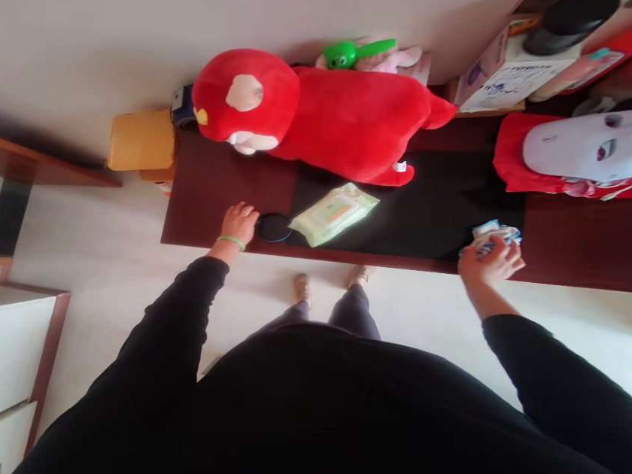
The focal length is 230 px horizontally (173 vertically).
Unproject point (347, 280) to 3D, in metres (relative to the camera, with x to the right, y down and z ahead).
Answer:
(0.168, 0.329, 1.386)

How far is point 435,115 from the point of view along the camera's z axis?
511mm

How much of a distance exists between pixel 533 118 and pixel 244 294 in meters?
1.282

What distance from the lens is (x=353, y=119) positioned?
0.435 metres

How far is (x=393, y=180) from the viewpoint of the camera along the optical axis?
56.7cm

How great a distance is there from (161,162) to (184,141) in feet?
0.446

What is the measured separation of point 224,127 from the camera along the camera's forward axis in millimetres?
408

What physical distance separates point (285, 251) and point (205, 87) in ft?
1.517

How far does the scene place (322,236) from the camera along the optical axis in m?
0.548

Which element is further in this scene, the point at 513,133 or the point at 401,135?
the point at 513,133

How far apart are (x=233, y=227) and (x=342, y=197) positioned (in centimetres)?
26.0

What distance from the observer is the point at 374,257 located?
653 mm

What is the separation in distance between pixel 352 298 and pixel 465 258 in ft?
1.304

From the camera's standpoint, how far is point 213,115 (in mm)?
392

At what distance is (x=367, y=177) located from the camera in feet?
1.786

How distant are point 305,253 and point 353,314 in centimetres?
33.4

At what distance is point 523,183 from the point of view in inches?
24.72

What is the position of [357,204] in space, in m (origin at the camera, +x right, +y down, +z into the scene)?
(0.088, -0.097, 0.553)

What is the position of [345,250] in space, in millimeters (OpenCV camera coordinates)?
(70, 48, 635)

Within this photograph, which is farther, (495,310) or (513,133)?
(513,133)
